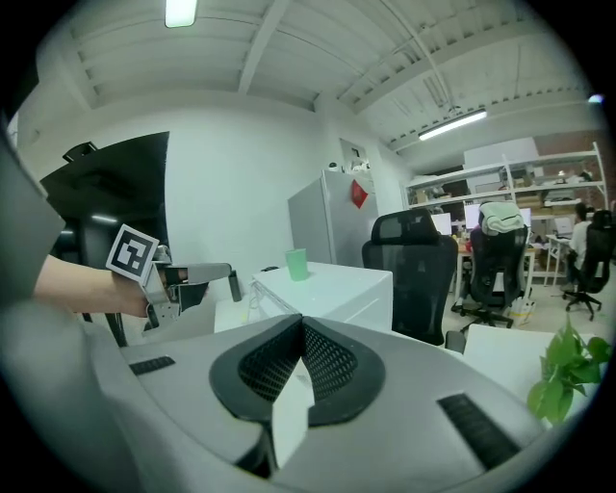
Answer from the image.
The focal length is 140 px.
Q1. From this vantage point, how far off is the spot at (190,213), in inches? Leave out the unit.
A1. 35.1

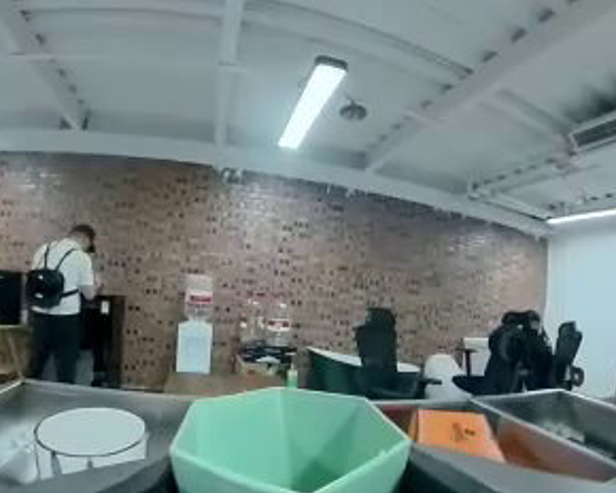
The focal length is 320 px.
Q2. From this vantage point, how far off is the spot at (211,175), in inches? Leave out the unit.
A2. 129.7

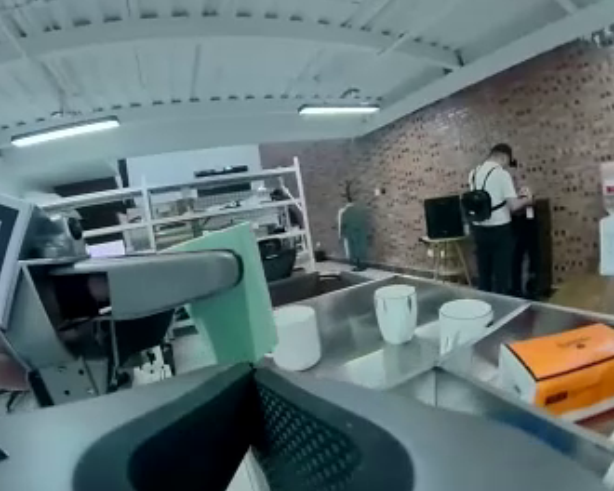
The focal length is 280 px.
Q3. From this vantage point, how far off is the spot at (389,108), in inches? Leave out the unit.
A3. 163.9

